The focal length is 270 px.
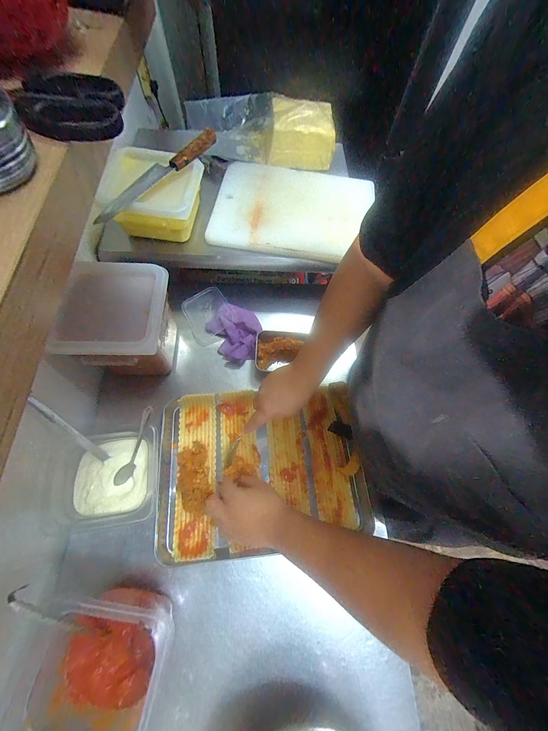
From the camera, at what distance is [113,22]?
24.7 cm

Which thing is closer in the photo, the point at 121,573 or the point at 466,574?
the point at 466,574

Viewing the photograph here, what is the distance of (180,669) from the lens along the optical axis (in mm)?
431

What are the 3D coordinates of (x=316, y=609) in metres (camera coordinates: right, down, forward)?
(0.074, 0.427, 0.464)

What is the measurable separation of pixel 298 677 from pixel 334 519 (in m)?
0.238

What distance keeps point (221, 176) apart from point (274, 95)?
0.259 metres

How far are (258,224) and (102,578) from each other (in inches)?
30.36

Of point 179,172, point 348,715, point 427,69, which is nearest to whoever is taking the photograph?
point 348,715

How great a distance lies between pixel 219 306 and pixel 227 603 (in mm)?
603

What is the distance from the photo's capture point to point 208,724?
16.04 inches

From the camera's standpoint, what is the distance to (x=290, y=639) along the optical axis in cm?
45.2

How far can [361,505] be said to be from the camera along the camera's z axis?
20.94 inches

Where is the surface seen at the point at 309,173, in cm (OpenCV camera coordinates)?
(9.7, -52.3, 72.4)

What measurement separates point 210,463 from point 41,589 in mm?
321

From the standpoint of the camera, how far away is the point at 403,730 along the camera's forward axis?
41.3 cm

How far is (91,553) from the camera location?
476 mm

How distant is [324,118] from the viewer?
26.94 inches

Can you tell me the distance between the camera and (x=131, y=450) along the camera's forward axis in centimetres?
50.0

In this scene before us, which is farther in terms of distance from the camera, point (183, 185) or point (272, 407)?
point (183, 185)

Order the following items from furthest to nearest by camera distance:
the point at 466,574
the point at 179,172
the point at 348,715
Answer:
the point at 179,172 > the point at 348,715 > the point at 466,574

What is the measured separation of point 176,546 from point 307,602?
9.97 inches

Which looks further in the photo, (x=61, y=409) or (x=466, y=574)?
(x=61, y=409)

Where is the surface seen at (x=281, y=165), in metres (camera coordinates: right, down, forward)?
(0.021, -0.540, 0.717)
